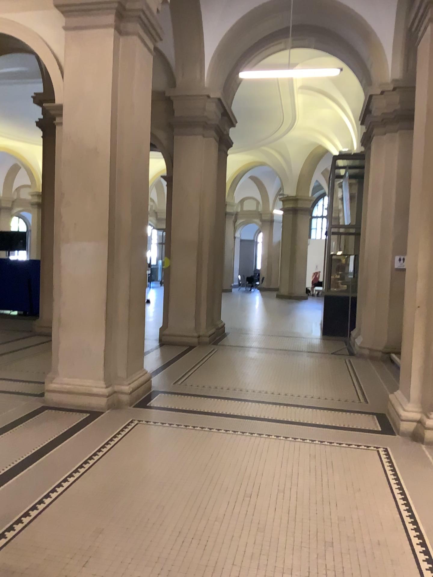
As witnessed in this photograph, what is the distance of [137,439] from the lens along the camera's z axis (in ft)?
13.6

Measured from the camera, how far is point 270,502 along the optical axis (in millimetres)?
3160

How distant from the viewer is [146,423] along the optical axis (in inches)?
179

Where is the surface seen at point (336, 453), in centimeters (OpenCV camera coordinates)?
(102, 144, 405)

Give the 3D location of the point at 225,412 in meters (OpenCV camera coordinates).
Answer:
(0.10, 1.33, 4.89)

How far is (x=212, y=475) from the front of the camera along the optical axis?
352 centimetres

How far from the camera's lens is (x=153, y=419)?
466 centimetres

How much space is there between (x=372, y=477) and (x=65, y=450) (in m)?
2.39

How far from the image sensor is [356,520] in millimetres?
2986

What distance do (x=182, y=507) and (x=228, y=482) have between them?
1.53ft

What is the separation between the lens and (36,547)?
2.58m

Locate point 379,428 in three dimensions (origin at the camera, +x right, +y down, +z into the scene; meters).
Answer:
(1.60, 1.43, 4.70)

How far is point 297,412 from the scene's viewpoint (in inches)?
195

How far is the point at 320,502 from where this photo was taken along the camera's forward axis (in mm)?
3191
